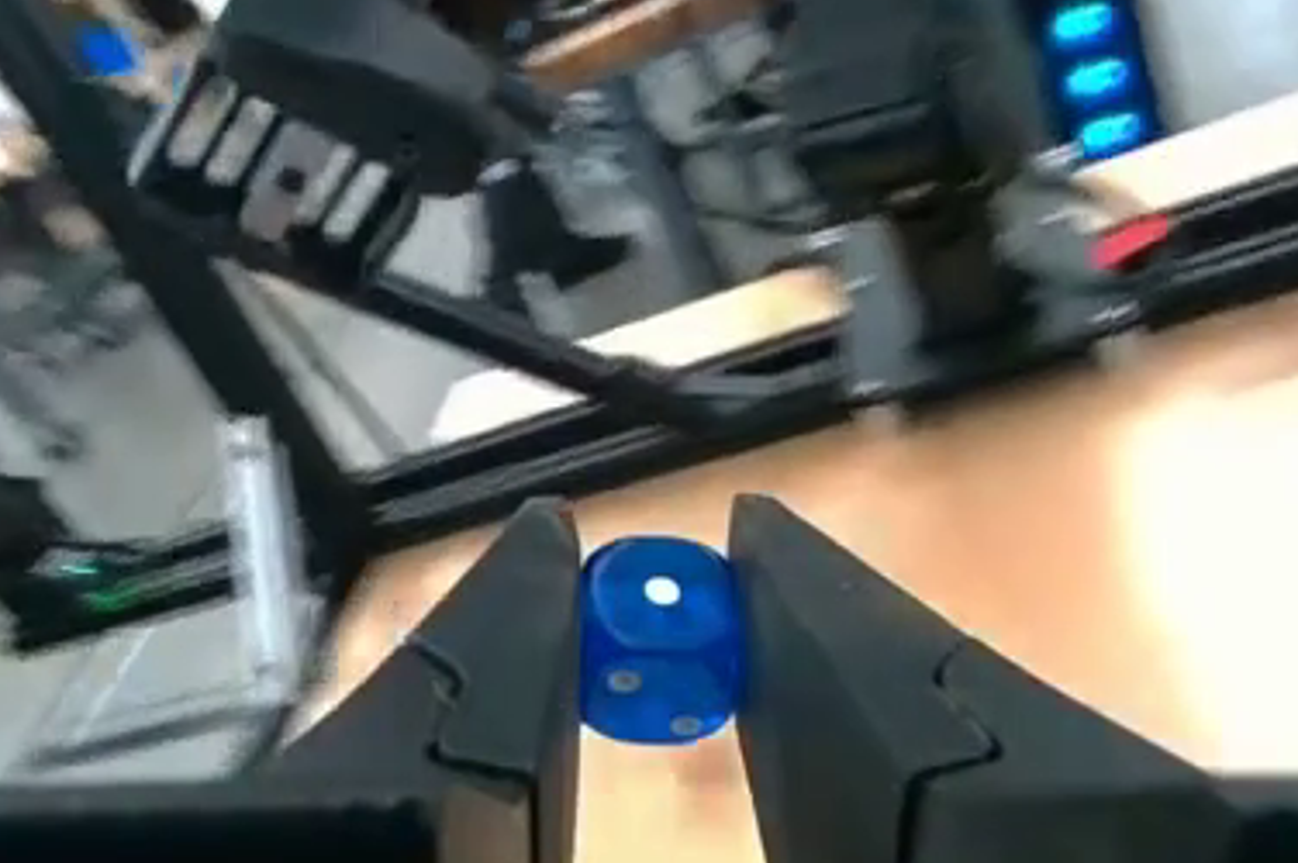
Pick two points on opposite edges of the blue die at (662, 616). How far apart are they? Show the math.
Actual size: about 1.7 cm
Edge pixels: (662, 536), (662, 743)
Apparent size = 743 - 536 = 207 px
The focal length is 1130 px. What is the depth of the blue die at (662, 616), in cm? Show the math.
Depth = focal length * actual size / apparent size = 1130 * 1.7 / 207 = 9.3 cm
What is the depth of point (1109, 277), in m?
0.486
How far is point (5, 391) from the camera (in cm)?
396.3
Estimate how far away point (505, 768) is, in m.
0.059
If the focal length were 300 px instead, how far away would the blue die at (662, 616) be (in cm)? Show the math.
Depth = focal length * actual size / apparent size = 300 * 1.7 / 207 = 2.5 cm
